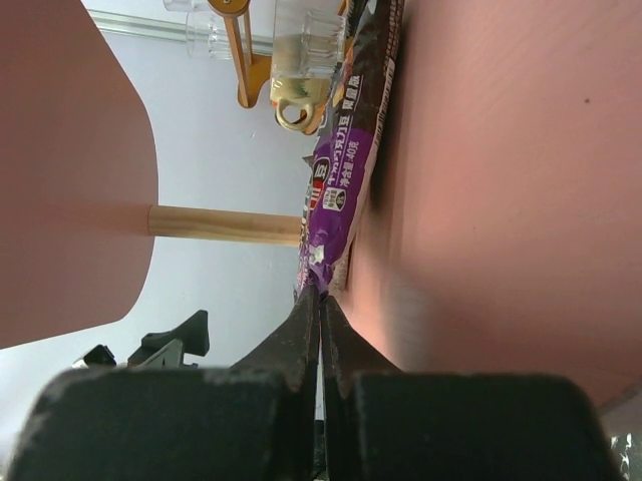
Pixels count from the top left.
How much more distant from the viewpoint is the spot at 145,223 than the spot at 454,210?
=> roughly 10.0 inches
Does the camera see the spot at 500,161 from a shorter distance than the spot at 135,226? True or false?
=> true
What's the camera depth reading for the spot at 251,318?
=> roughly 37.3 inches
I'd like the distance from the camera to the spot at 505,357.
=> roughly 3.0 inches
